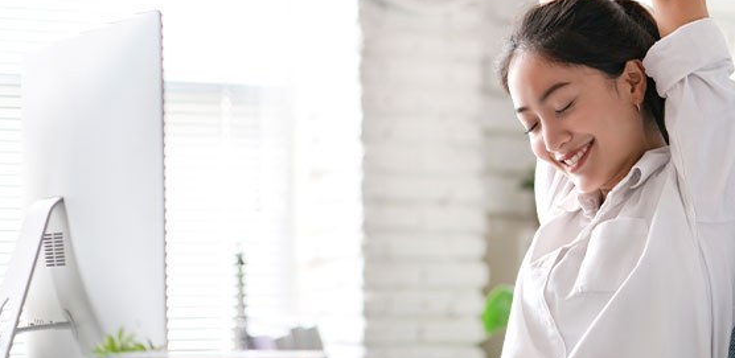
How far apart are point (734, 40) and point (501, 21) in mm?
760

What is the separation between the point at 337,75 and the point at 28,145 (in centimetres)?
159

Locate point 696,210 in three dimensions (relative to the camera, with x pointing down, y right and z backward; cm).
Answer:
(4, 40, -138)

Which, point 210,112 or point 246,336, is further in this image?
point 210,112

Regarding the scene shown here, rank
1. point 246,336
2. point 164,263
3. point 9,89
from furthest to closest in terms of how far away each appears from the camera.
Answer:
point 9,89, point 246,336, point 164,263

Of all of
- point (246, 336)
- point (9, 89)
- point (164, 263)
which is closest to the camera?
point (164, 263)

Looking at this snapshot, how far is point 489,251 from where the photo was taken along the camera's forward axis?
128 inches

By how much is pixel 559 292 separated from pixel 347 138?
1652 mm

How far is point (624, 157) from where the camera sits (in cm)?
146

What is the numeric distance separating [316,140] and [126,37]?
1.80 metres

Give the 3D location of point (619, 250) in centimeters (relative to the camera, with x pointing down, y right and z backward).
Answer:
(9, 31, -141)

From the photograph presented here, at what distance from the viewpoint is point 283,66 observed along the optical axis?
315 cm

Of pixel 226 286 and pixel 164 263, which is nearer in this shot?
pixel 164 263

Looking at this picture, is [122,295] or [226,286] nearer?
[122,295]

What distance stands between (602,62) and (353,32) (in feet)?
5.45

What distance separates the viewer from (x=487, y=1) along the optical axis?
329 centimetres

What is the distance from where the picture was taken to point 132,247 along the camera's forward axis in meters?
1.29

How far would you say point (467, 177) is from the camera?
10.2ft

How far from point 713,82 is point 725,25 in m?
1.38

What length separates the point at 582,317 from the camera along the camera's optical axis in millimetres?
1406

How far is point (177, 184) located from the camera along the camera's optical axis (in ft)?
10.0

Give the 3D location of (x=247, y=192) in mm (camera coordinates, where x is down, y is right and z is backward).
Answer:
(35, -319, -3106)

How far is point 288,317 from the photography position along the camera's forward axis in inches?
121
